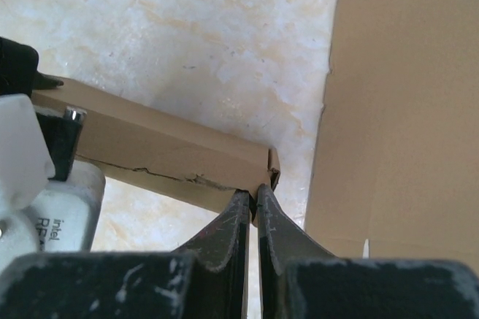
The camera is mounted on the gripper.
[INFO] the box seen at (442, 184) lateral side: right
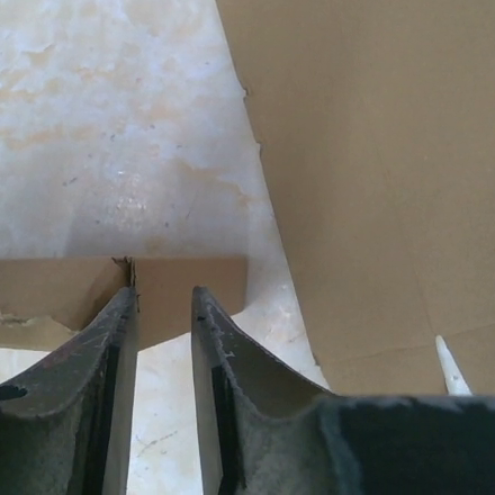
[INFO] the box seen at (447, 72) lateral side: right
